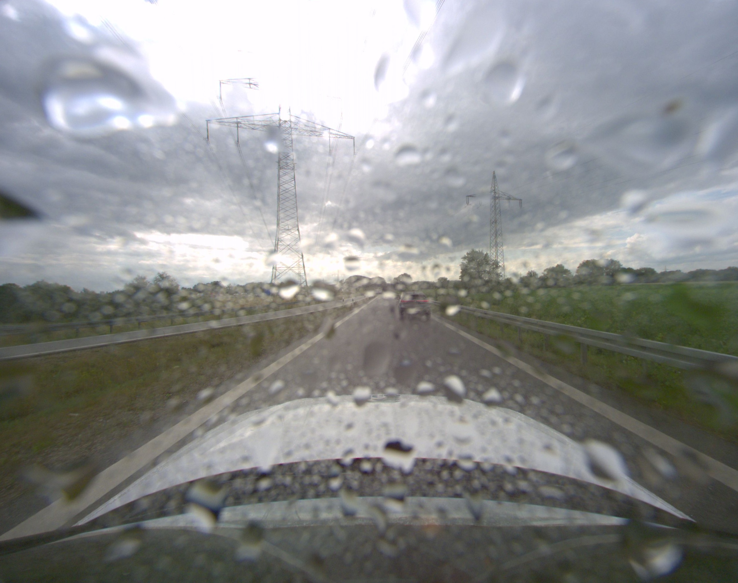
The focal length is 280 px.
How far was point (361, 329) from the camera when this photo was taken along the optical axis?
36.9 ft

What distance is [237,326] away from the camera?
13.5 m

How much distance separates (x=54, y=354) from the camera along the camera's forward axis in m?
6.93

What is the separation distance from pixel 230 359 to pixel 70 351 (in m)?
5.37

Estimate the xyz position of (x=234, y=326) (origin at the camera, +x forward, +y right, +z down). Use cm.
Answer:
(1303, -660, 172)

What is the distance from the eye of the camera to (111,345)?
804 centimetres

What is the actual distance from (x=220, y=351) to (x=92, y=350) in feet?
11.9

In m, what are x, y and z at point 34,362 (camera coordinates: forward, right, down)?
(6.52, -8.04, 1.69)

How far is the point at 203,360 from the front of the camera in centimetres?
680

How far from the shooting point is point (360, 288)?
29.5m

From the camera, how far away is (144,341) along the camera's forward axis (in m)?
9.35

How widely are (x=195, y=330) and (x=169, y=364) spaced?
5239mm

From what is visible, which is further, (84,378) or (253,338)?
(253,338)

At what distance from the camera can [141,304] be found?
181ft

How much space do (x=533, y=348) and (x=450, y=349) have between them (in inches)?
88.4

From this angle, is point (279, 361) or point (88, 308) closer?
point (279, 361)

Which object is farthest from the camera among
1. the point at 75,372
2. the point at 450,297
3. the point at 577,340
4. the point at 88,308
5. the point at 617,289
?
the point at 88,308

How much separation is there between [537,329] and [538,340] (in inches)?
17.0

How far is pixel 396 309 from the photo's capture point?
14212mm

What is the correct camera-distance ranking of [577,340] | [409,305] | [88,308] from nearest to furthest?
[577,340] < [409,305] < [88,308]

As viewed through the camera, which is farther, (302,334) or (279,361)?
(302,334)

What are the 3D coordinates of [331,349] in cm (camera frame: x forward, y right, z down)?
(728, -113, 156)

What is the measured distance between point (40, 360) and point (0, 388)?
2572mm
